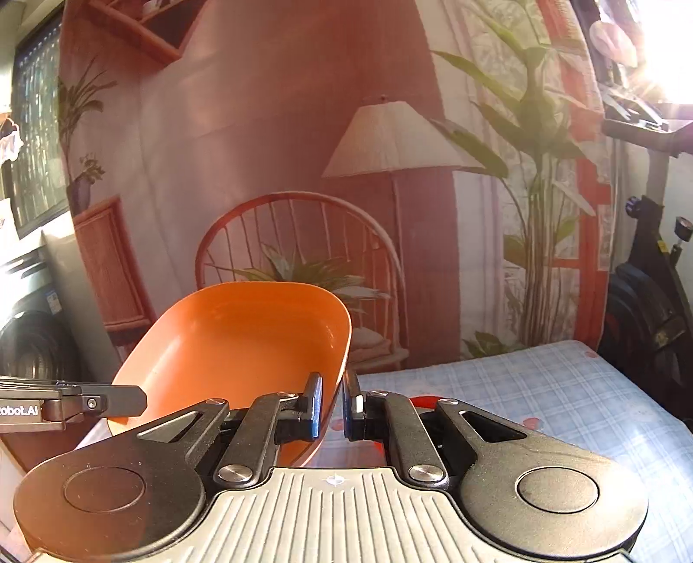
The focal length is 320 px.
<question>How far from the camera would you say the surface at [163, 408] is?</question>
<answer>About 167 mm</answer>
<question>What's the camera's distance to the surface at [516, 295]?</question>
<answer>About 581 mm</answer>
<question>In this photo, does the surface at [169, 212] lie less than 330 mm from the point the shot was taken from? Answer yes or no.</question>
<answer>No</answer>
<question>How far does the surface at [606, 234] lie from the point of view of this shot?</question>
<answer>About 504 mm</answer>
